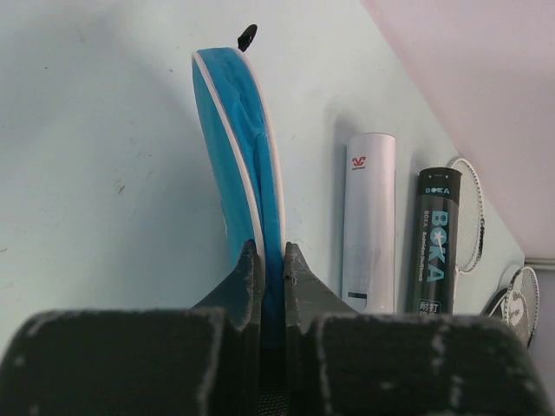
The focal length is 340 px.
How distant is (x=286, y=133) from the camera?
413mm

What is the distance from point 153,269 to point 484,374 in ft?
1.01

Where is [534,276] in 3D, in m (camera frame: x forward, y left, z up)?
(0.879, -0.666, -0.174)

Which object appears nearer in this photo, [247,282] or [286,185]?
[247,282]

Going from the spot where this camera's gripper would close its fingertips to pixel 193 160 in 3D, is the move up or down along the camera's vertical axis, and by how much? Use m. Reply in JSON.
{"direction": "up", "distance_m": 0.067}

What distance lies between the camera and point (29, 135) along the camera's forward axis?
0.25 meters

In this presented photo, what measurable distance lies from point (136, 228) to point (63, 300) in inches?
3.05

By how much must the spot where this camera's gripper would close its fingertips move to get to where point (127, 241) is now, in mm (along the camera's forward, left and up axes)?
(143, 130, -9)

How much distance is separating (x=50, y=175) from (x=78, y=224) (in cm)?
4.2

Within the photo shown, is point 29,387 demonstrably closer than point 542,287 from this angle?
Yes

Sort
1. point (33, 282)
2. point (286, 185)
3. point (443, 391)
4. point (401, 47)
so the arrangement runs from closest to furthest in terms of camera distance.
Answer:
point (443, 391)
point (33, 282)
point (286, 185)
point (401, 47)

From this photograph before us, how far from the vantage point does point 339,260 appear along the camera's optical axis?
0.46m

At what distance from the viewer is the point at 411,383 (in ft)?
0.10

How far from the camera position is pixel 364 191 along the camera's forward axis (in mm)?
432

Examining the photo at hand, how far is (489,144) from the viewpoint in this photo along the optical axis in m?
0.67

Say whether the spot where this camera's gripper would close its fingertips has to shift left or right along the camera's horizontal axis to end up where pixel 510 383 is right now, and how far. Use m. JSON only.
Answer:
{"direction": "right", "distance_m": 0.023}

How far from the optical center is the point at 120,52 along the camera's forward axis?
29.8cm

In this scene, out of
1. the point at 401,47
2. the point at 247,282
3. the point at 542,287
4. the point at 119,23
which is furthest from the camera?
the point at 542,287

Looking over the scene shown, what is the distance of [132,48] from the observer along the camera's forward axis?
0.998ft

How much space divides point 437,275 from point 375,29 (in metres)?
0.40

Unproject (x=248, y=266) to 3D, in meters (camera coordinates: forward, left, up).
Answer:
(0.111, 0.011, -0.018)

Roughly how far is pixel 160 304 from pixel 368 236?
0.26m

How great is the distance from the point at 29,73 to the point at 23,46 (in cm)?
2.0

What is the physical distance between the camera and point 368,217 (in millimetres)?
428

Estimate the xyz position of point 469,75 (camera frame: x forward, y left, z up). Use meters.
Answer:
(0.569, -0.321, 0.229)

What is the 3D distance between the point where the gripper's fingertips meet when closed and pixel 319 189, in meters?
0.30

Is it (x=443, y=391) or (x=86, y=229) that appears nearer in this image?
(x=443, y=391)
